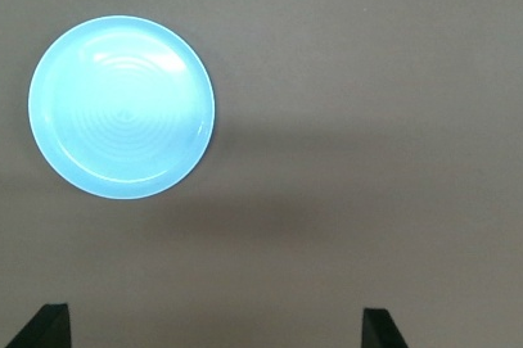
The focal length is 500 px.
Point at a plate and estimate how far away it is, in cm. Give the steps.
Position in the image: (120, 98)
Opposite edges: (28, 107), (213, 107)
Size in the image = 213 - 28 = 185 px
True size ~ 18.6 cm
Distance = focal length * true size / size in the image = 500 * 18.6 / 185 = 50.3 cm
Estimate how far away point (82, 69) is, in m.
0.50
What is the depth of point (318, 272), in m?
0.56
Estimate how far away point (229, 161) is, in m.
0.54
